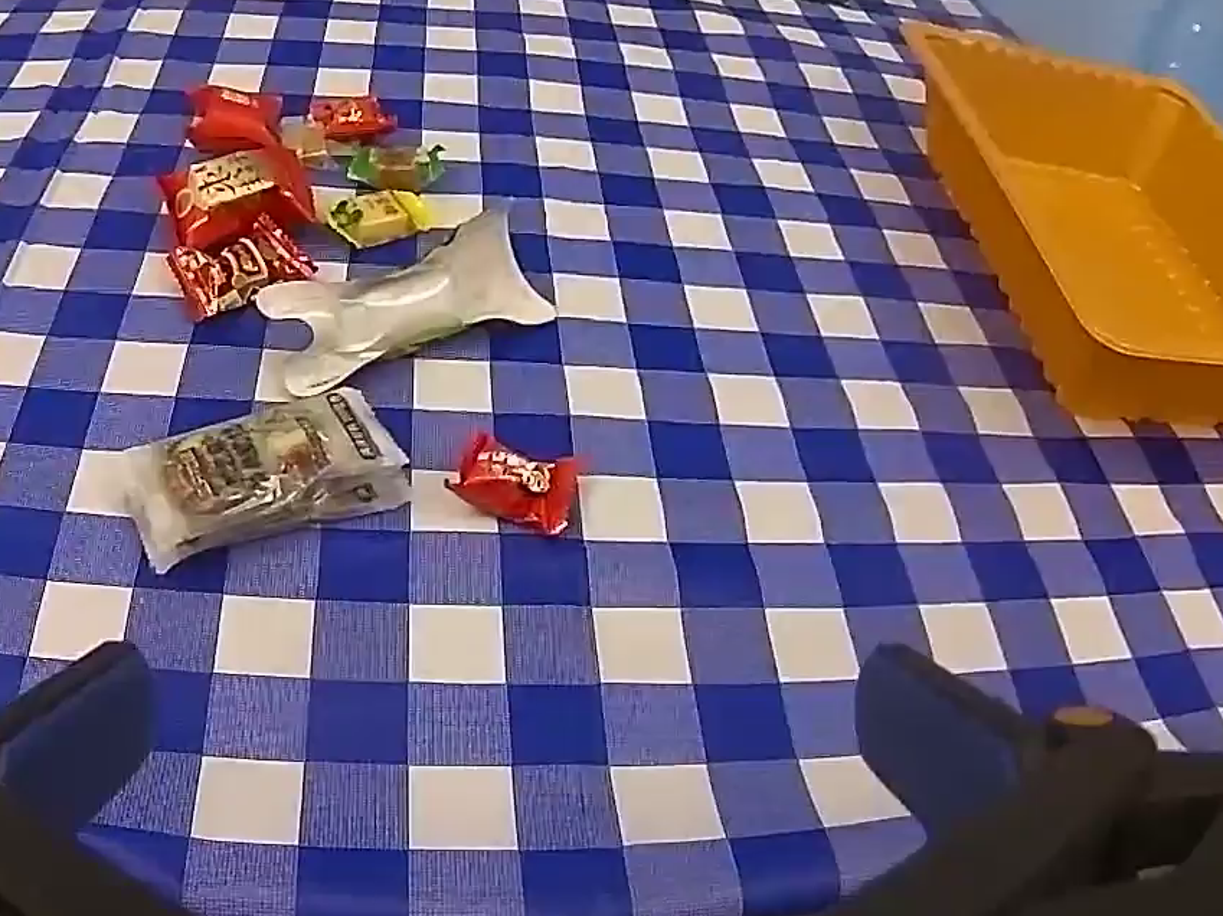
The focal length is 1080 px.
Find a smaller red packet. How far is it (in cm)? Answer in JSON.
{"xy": [523, 490], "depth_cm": 33.6}
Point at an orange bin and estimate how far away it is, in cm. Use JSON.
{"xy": [1164, 283], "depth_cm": 50.3}
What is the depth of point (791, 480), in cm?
37.1
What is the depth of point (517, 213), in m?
0.47
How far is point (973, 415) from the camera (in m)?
0.41
